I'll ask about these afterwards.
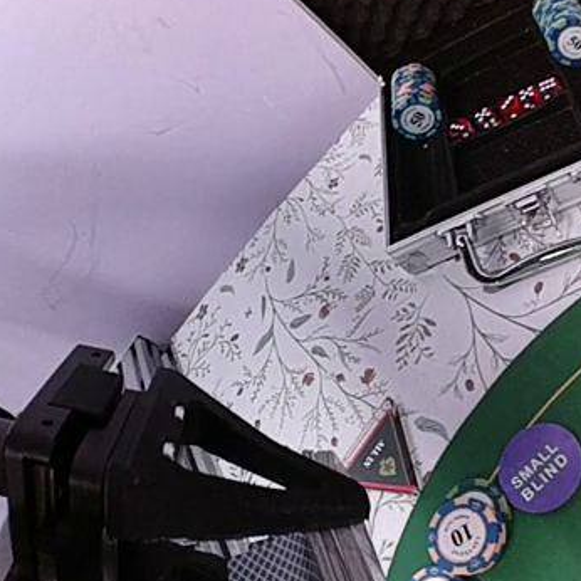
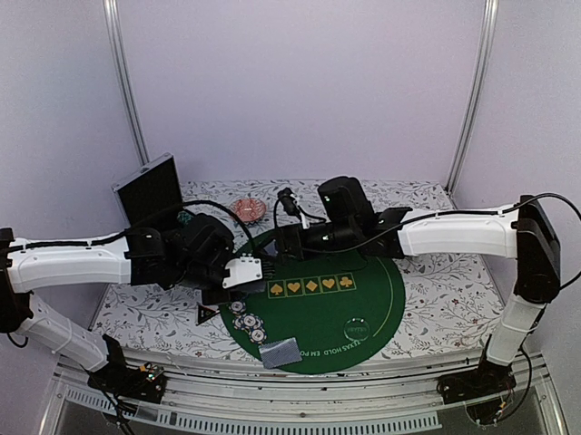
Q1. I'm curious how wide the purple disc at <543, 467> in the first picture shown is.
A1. Looks like 1.9 inches.

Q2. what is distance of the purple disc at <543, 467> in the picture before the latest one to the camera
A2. Its depth is about 10.8 inches.

